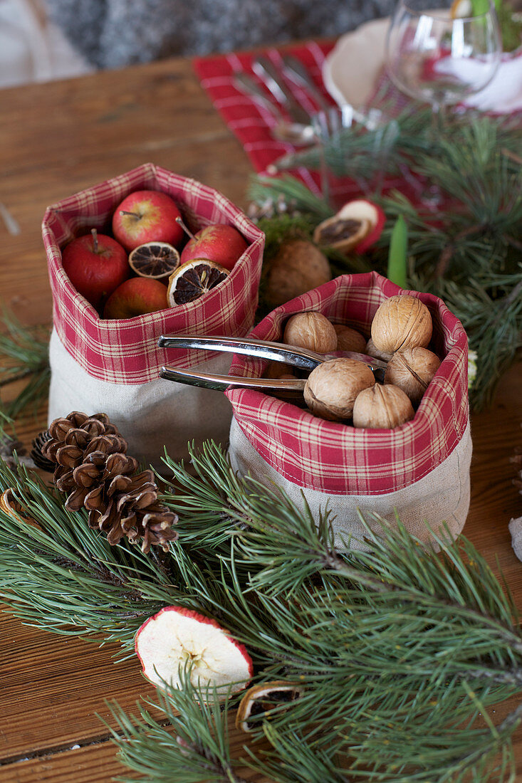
> Quick one: depth of the dried apple slice located at column 191, row 650?
Depth: 54.1 centimeters.
> Let me know the depth of the red plaid fabric cuff located at column 349, row 444.
51.2 centimeters, roughly.
> For this photo, is the red checked placemat located at column 250, row 111 or the fabric bag with red plaid trim located at column 132, row 342 closer to the camera?
Closer: the fabric bag with red plaid trim
> Tell me the distance between the pine cone located at column 106, row 482 and the red plaid fabric cuff located at column 349, row 444.
Roughly 14.3 centimeters.
> Find which of the pine cone located at column 106, row 482 and point column 173, row 198 lies farther from the camera.
The farther one is point column 173, row 198.
